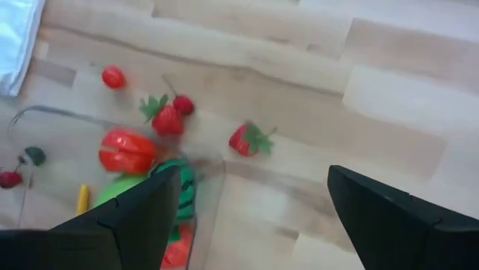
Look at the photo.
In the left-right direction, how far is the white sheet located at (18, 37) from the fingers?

29.9 centimetres left.

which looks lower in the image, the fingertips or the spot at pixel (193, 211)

The spot at pixel (193, 211).

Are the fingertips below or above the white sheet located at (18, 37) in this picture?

Below.

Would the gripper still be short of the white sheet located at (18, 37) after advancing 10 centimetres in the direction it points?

Yes.

